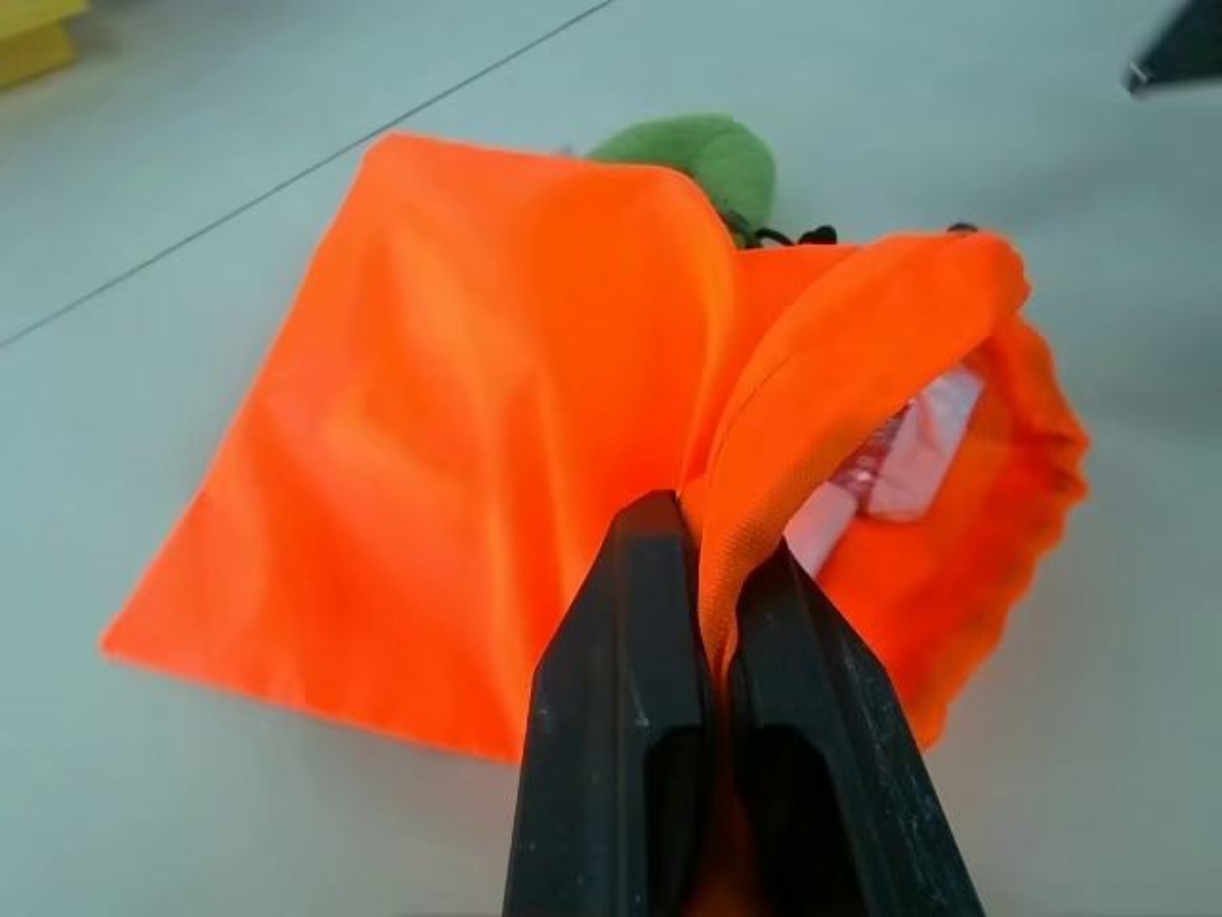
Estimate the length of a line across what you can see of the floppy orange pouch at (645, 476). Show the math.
Real size: about 16.8 cm
Endpoints: (247, 397), (1039, 555)
Apparent size = sqrt((1039 - 247)^2 + (555 - 397)^2) = 808 px
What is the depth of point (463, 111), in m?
0.283
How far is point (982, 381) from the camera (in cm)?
15.2
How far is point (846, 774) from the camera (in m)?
0.059
